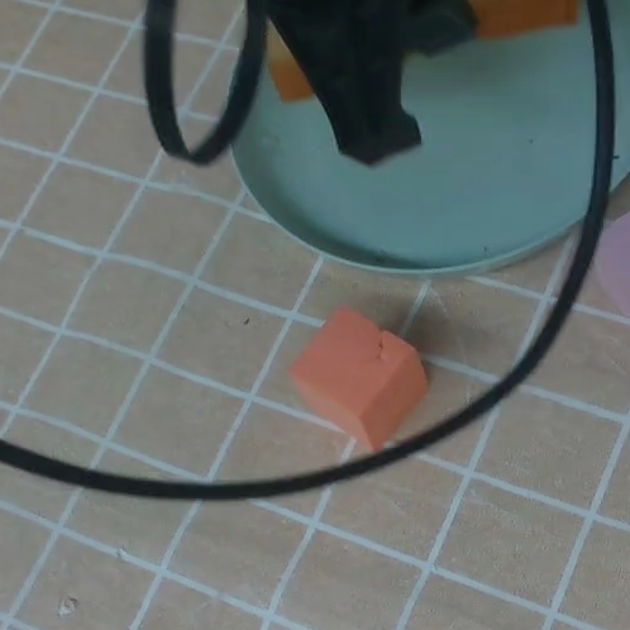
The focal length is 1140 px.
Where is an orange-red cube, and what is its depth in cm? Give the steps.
Position in the image: (356, 368)
Edges: (313, 339), (407, 414)
Span in pixels = sqrt((407 - 313)^2 + (414 - 339)^2) = 120 px
Actual span: about 4.7 cm
Depth = focal length * actual span / span in pixels = 1140 * 4.7 / 120 = 44.6 cm
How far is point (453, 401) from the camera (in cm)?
45.2
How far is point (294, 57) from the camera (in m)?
0.367
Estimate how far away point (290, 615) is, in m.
0.434
